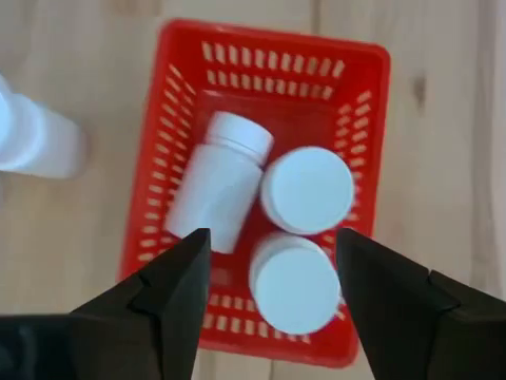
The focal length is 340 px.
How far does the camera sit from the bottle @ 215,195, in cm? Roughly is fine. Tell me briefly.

That's 18 cm.

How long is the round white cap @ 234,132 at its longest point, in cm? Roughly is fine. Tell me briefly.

It measures roughly 3 cm.

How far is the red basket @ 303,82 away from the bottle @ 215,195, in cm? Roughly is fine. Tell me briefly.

It comes to 8 cm.

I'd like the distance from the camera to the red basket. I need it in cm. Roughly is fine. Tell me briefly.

Roughly 20 cm from the viewpoint.

